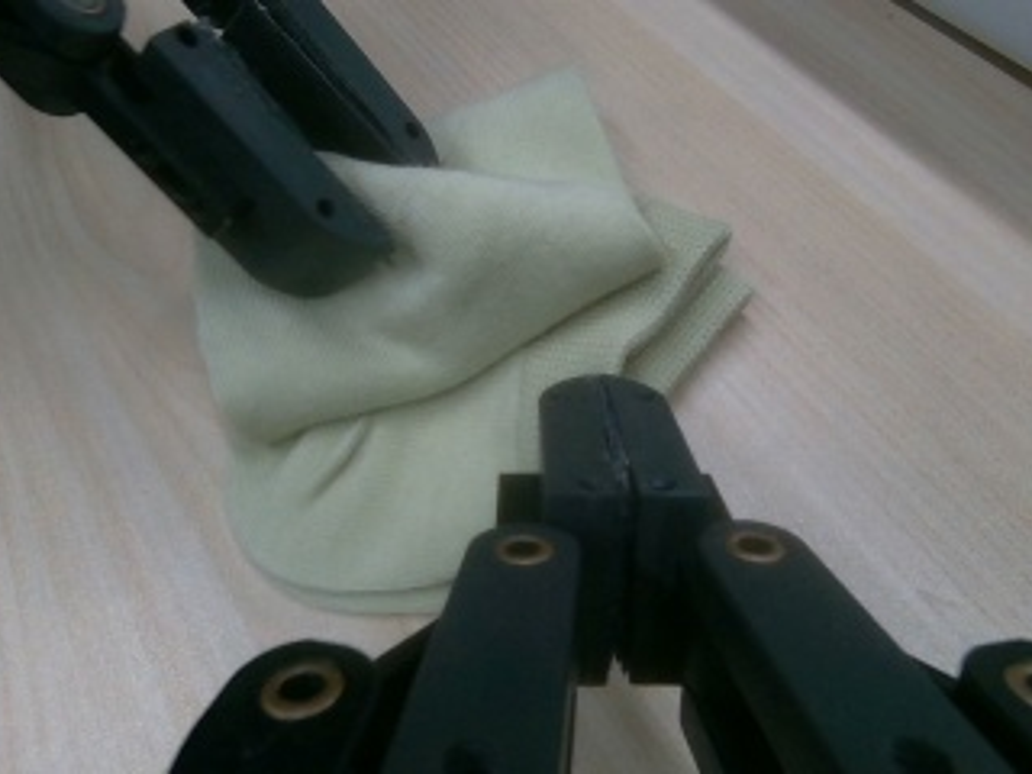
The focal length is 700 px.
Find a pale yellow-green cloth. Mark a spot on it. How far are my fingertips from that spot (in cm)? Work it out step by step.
Where the fingertips would meet: at (586, 427), depth ≈ 11.2 cm
Pale yellow-green cloth: at (553, 282), depth ≈ 10.6 cm
Ahead = object depth - fingertip depth = 10.6 - 11.2 = -0.6 cm
Right of the fingertips ≈ -0.5 cm
Down from the fingertips ≈ -2.2 cm
Total distance = √(ahead² + right² + down²) = √((-0.6)² + (-0.5)² + (-2.2)²) = 2.3 cm
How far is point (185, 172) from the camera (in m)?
0.101
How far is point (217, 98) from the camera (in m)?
0.094
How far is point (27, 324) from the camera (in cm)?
15.5
